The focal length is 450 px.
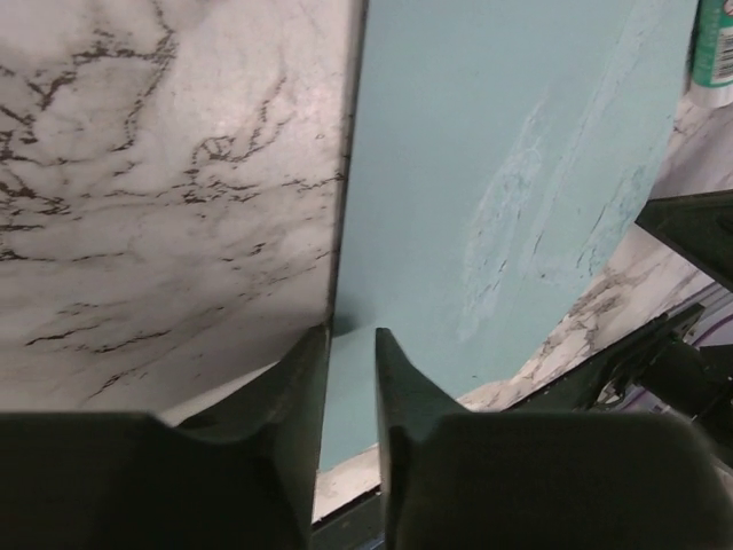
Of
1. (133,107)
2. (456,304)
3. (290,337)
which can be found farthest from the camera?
(456,304)

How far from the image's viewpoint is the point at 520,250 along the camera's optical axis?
0.650 ft

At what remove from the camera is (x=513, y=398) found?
0.31m

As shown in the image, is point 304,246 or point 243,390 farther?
point 304,246

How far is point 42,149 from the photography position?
80mm

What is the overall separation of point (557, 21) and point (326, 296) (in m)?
0.11

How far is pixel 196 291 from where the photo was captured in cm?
11.5

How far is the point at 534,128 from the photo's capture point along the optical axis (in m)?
0.16

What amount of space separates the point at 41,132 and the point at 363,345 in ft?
0.38

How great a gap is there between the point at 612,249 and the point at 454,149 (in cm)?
17.2

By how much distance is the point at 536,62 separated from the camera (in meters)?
0.14

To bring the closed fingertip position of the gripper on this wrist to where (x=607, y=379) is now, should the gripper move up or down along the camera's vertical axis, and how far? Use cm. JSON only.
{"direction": "down", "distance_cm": 7.3}

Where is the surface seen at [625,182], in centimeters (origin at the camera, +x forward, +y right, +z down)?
(22.6, 13.0, -5.0)

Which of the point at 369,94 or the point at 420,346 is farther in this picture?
the point at 420,346

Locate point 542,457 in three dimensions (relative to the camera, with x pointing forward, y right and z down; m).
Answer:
(0.032, 0.012, 0.013)

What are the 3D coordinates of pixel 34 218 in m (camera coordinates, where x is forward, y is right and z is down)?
(0.085, -0.064, -0.012)

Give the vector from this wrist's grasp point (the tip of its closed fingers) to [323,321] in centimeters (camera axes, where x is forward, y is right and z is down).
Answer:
(0.1, -0.9, -0.5)

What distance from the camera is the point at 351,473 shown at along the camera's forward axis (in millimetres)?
226

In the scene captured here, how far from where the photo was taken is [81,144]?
8.3 cm

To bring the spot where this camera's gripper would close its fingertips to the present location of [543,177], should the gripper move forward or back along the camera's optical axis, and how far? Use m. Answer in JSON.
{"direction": "forward", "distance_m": 0.029}

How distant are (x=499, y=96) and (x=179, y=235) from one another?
103 millimetres

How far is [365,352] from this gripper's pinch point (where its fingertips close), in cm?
2.4

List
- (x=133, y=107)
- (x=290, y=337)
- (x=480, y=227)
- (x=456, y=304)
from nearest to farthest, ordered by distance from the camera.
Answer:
1. (x=133, y=107)
2. (x=290, y=337)
3. (x=480, y=227)
4. (x=456, y=304)

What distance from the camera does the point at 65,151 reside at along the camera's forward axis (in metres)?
0.08

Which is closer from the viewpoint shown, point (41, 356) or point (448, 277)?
point (41, 356)

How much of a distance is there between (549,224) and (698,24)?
0.10 meters

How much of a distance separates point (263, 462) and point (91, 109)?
6.9 cm
